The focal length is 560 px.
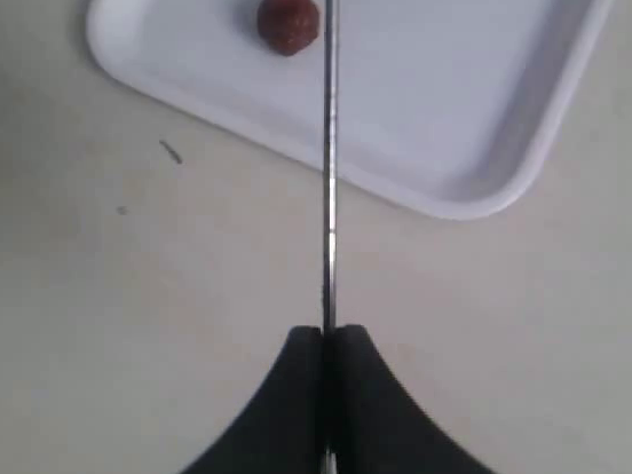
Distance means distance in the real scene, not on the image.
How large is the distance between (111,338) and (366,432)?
0.559 ft

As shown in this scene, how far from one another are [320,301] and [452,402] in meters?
0.058

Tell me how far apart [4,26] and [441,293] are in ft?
0.744

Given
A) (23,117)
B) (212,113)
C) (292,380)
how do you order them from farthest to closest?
(23,117) > (212,113) > (292,380)

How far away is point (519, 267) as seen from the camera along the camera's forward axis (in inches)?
8.01

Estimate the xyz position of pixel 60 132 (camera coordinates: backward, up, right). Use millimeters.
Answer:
(-244, 45, -110)

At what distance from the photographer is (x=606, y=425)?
191mm

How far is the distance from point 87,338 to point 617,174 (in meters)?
0.209

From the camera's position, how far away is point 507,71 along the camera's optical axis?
8.43 inches

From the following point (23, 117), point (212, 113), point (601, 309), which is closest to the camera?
point (601, 309)

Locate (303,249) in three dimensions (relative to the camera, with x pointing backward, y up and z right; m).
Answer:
(-0.217, -0.005, -0.005)

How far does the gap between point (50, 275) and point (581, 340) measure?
0.668 feet

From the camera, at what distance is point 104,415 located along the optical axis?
0.723ft

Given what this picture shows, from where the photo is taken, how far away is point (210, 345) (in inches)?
8.56

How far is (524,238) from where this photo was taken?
205 millimetres

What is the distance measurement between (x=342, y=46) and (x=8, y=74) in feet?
0.493

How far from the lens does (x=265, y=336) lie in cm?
21.4

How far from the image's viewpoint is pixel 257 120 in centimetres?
22.7

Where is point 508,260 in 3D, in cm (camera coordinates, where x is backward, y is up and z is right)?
(-20.4, -0.8, 7.0)

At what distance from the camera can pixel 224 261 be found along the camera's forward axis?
22.2cm

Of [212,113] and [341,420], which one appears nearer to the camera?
[341,420]

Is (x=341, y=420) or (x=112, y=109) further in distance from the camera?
(x=112, y=109)
